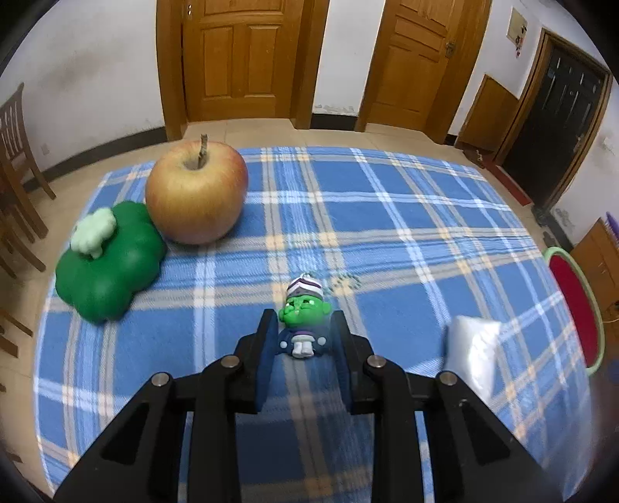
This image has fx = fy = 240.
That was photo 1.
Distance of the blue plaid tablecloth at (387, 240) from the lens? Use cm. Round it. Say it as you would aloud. Eighteen centimetres
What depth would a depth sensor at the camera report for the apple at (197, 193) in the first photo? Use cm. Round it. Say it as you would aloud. Twelve centimetres
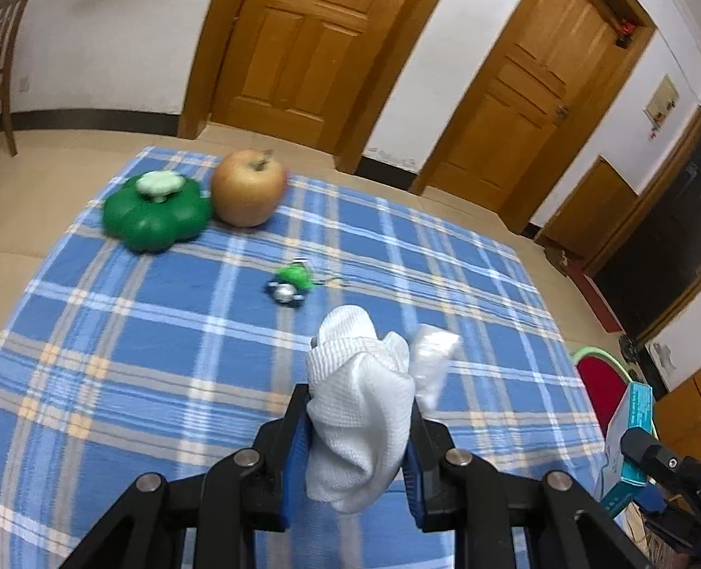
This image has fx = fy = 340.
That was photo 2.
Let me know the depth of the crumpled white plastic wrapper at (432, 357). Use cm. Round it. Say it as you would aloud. Twenty-two centimetres
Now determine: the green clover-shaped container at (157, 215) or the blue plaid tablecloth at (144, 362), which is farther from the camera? The green clover-shaped container
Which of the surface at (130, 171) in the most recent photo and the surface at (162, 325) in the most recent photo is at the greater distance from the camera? The surface at (130, 171) in the most recent photo
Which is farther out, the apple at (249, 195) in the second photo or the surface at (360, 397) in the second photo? The apple at (249, 195) in the second photo
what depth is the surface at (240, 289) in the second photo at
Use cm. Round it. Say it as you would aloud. Twenty-four centimetres
